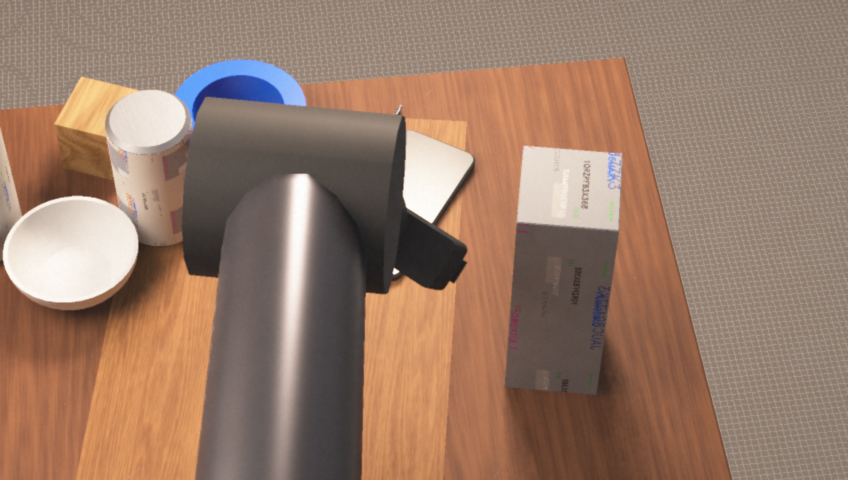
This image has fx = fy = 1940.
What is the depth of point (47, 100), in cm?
292.0
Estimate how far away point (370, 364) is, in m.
1.491
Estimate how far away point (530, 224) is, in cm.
132.2
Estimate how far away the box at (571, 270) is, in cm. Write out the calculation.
Real span ≈ 6.9 cm
Endpoints: (513, 266), (612, 274)
Apparent span = √((612 - 513)² + (274 - 266)²) = 99 px
Depth = focal length × real span / apparent span = 1940 × 6.9 / 99 = 135.2 cm
